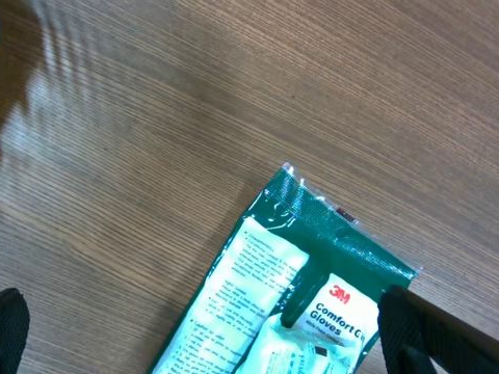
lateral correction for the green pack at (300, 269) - right
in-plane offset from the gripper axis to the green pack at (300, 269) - right: 6.8 cm, then down: 8.2 cm
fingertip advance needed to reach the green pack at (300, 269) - 11.5 cm
